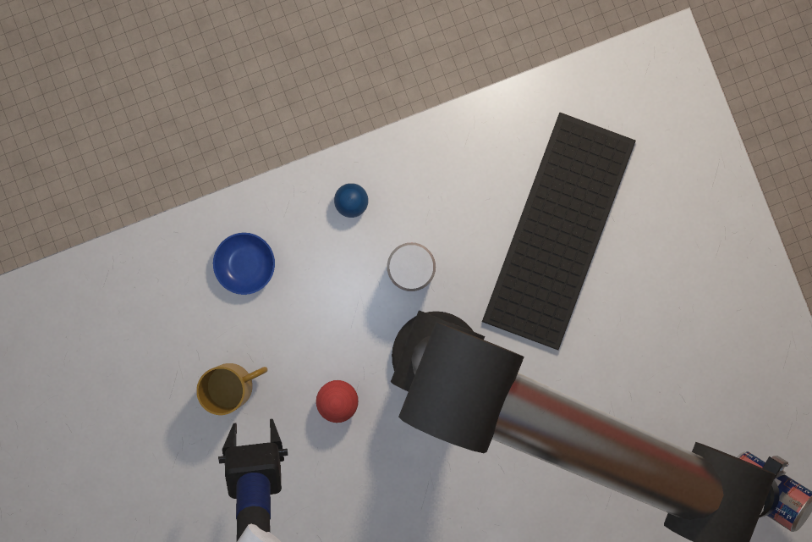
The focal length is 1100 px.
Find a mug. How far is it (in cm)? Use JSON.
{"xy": [226, 388], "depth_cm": 176.7}
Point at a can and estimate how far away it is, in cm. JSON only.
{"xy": [411, 267], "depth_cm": 166.4}
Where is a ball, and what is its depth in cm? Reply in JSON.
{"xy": [351, 200], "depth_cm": 172.1}
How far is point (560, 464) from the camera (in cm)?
130.4
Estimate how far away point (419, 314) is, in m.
1.66
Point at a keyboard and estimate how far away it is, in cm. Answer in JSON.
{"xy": [558, 230], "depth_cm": 176.1}
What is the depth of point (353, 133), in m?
2.72
